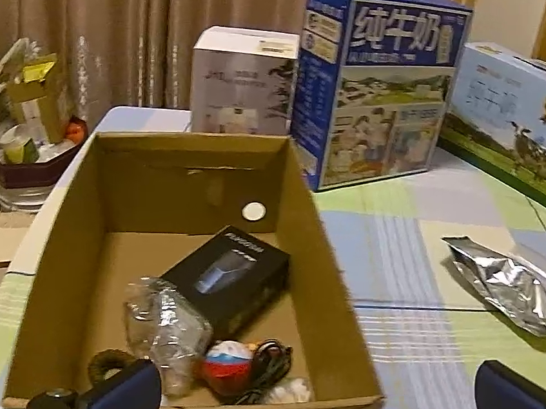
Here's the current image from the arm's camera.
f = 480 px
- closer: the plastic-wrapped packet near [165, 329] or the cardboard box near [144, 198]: plastic-wrapped packet
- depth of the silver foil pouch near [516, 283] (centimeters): 52
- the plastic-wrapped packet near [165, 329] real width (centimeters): 9
